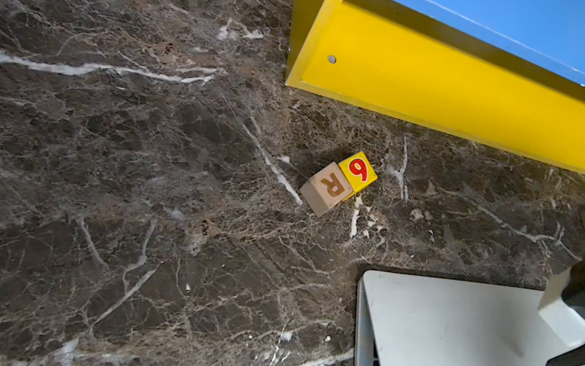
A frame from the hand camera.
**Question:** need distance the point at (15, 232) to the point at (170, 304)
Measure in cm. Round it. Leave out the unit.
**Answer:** 10

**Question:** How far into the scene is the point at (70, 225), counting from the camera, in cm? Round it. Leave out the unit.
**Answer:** 28

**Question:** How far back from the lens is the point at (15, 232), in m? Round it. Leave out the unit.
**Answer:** 0.28

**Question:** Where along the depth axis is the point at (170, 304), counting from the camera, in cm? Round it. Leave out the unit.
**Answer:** 28

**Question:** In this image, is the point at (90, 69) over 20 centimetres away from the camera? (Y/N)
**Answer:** Y.

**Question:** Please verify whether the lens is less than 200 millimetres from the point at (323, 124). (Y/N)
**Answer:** N.

